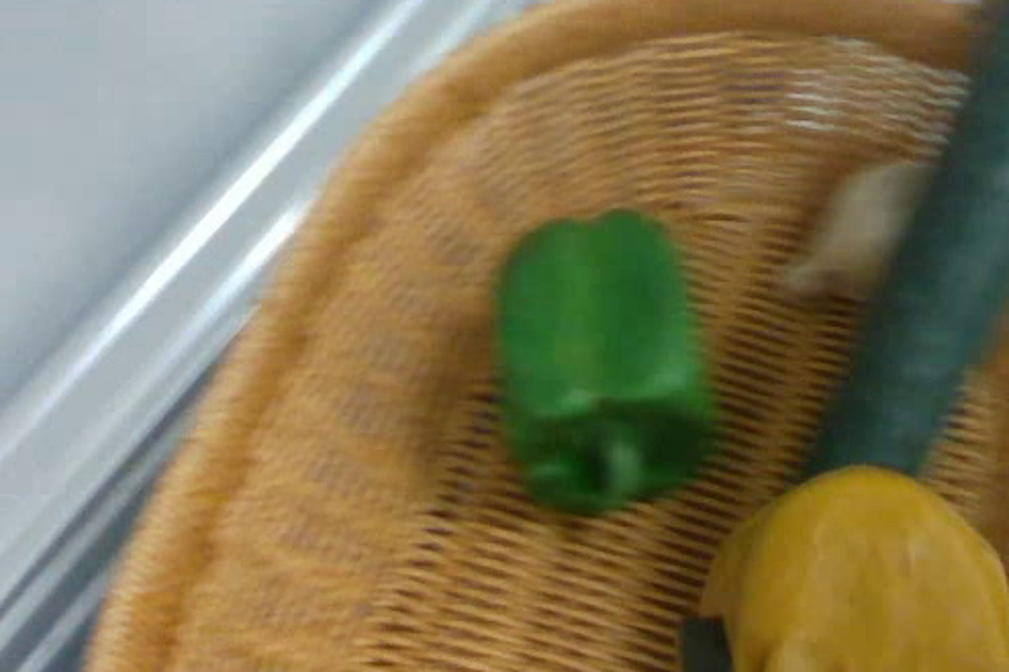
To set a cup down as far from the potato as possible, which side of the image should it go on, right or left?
left
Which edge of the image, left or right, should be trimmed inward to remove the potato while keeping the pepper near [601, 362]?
right
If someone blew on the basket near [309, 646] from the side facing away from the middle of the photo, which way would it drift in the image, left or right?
right
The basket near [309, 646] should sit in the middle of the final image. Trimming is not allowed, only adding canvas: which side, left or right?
left
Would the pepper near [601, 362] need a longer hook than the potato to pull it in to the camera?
yes
